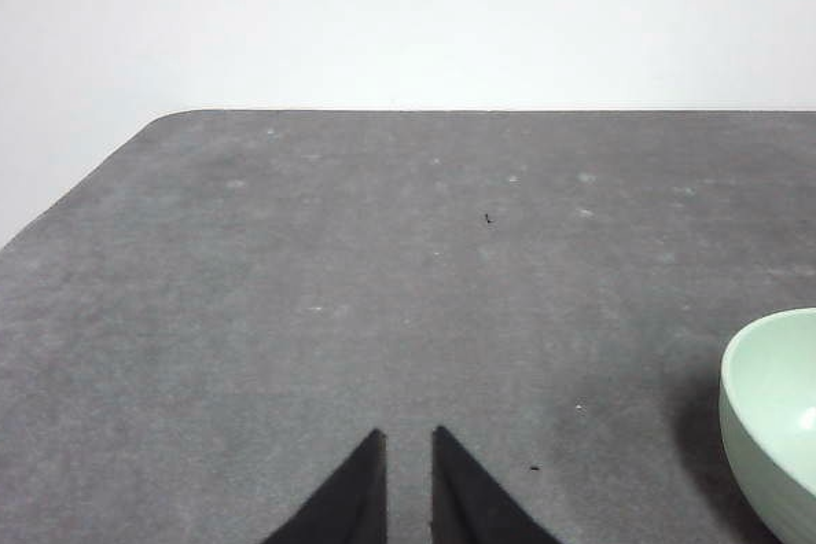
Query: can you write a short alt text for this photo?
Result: pale green bowl on a dark grey surface
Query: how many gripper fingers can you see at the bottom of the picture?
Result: there are two gripper fingers.
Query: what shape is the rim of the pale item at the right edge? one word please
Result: round
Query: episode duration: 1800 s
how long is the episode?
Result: the episode is 1800 seconds long.
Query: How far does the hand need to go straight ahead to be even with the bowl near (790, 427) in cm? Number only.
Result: 12.5
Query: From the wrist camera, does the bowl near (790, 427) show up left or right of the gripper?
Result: right
